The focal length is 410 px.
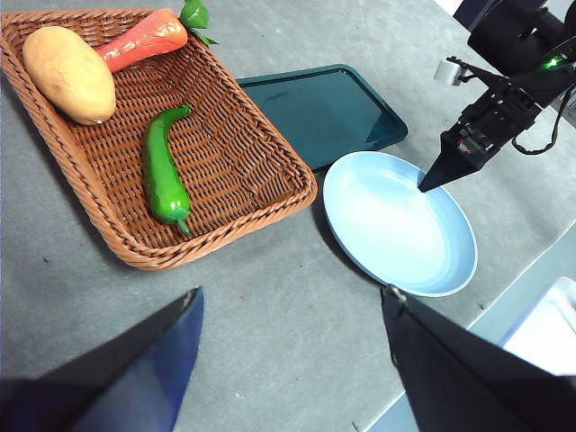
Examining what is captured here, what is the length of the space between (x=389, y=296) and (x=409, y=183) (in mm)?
440

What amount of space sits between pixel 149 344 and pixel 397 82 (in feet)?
2.26

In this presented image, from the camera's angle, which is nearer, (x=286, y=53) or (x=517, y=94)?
(x=517, y=94)

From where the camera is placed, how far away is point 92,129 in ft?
1.28

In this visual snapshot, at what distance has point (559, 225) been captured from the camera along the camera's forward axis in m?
0.63

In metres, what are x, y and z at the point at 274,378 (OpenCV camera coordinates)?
(-0.017, 0.132, 0.333)

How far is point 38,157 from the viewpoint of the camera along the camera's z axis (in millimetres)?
367

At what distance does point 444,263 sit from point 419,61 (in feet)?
1.53

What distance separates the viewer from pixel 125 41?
16.31 inches

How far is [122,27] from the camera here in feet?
1.43

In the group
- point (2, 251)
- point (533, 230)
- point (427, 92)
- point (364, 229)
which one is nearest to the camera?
point (2, 251)

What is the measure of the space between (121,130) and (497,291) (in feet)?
1.50

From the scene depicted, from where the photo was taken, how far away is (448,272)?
0.46 metres

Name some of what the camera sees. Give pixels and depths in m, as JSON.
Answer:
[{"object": "wicker basket", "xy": [270, 193], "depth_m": 0.410}, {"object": "potato", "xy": [67, 73], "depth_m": 0.345}, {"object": "dark green tray", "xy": [324, 107], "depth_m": 0.569}, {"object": "blue plate", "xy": [400, 221], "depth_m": 0.498}, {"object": "dark-green pepper", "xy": [162, 172], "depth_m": 0.357}]

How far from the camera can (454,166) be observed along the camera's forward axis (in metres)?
0.47

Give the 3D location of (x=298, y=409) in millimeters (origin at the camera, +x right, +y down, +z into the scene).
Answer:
(3, 153, 326)

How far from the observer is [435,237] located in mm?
504
